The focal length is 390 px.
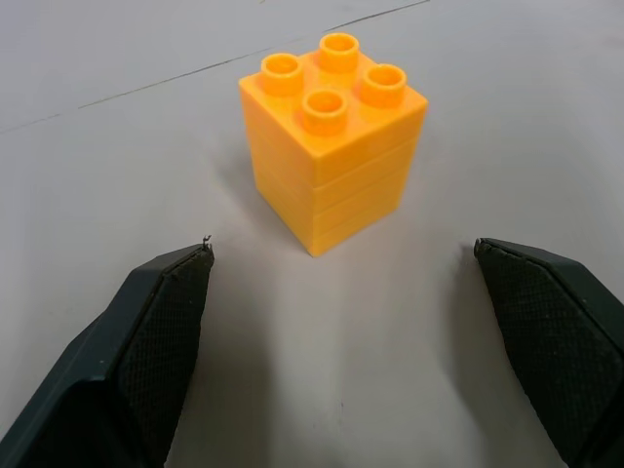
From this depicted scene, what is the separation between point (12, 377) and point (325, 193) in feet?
0.277

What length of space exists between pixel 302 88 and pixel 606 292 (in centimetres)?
7.3

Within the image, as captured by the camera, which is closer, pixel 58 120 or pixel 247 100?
pixel 247 100

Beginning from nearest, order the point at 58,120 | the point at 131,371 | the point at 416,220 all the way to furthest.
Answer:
the point at 131,371
the point at 416,220
the point at 58,120

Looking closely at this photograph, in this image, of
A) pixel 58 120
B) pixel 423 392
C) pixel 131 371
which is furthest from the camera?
pixel 58 120

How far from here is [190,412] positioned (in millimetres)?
83

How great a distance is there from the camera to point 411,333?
94 millimetres

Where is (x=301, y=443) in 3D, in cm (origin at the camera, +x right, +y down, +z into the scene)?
(-0.2, 4.4, 8.0)

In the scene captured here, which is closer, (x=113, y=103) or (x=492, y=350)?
(x=492, y=350)

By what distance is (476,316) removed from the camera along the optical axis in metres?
0.097

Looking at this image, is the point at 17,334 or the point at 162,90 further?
the point at 162,90

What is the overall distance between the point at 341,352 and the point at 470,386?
1.18 inches

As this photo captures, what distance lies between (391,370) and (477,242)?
0.043 meters

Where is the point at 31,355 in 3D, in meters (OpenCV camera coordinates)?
(-0.067, 0.029, 0.091)

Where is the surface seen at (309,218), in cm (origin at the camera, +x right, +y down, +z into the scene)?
(-0.1, -0.3, 9.2)

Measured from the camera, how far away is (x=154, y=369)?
0.209 feet

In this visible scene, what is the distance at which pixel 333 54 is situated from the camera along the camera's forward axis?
89 mm

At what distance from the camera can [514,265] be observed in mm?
82

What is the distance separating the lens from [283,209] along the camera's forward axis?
10.5 cm

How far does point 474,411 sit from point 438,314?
24 mm

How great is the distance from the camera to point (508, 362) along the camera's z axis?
0.295ft

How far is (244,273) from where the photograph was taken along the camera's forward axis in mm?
104

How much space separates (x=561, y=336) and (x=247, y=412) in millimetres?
64
